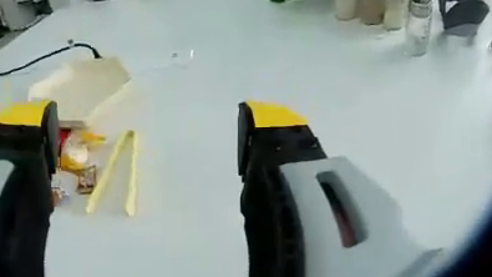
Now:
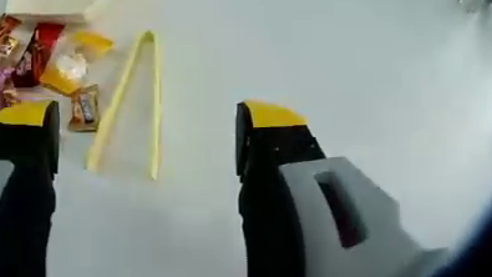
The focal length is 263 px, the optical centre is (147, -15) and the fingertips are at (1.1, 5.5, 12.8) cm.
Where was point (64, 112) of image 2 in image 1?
[71, 182]
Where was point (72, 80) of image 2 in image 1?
[78, 162]
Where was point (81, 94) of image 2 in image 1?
[84, 171]
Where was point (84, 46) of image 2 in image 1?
[85, 141]
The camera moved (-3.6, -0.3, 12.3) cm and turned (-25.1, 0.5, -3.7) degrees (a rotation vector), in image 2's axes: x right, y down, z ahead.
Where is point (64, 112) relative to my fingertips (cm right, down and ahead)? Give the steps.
In image 1: (71, 182)
Lens distortion: too large to triangulate
Estimated depth ≈ 20.6 cm
Right of the camera ≈ -7.4 cm
Down from the camera ≈ 11.3 cm
From the fingertips = (right, down, depth) − fingertips = (-7.4, 11.3, 20.6) − (1.1, 5.5, 12.8) = (-8.5, 5.8, 7.8) cm
Is that point where the fingertips would close? no
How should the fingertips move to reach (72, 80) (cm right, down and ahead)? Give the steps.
In image 1: (78, 162)
Lens distortion: too large to triangulate
Estimated depth ≈ 22.3 cm
Right of the camera ≈ -6.8 cm
Down from the camera ≈ 8.7 cm
From the fingertips = (right, down, depth) − fingertips = (-6.8, 8.7, 22.3) − (1.1, 5.5, 12.8) = (-7.9, 3.2, 9.5) cm
Is that point where the fingertips would close? no
